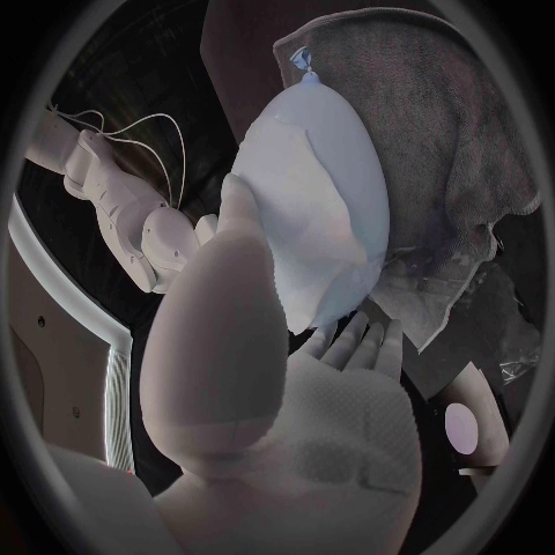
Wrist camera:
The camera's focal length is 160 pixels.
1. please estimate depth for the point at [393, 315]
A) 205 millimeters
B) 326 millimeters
A)
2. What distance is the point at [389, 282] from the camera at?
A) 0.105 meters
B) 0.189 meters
B)
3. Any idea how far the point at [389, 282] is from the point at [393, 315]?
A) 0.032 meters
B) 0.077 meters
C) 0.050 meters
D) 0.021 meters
C)
